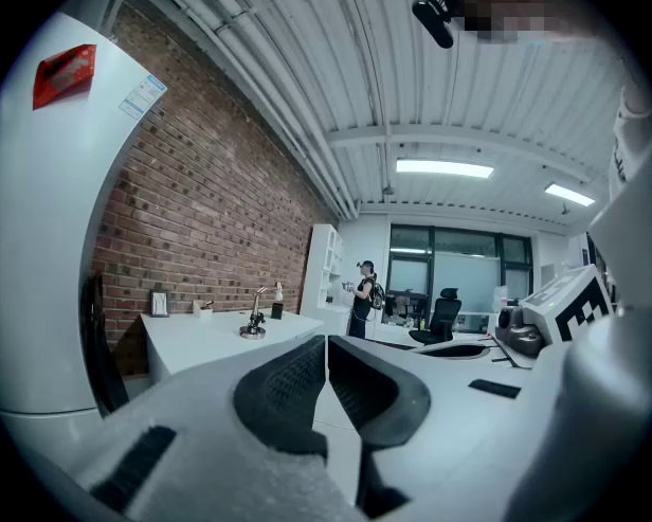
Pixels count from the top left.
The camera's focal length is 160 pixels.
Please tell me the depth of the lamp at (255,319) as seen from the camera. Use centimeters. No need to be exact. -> Somewhere near 82 cm.
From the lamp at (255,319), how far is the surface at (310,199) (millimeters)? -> Best guess: 1911 mm.
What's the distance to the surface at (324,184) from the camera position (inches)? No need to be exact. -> Estimated at 89 in.
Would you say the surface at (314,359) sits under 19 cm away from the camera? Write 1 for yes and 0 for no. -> 1
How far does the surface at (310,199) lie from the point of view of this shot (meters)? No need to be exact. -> It's 2.27 m away.
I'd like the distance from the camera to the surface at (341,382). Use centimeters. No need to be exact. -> It's 9 cm away.
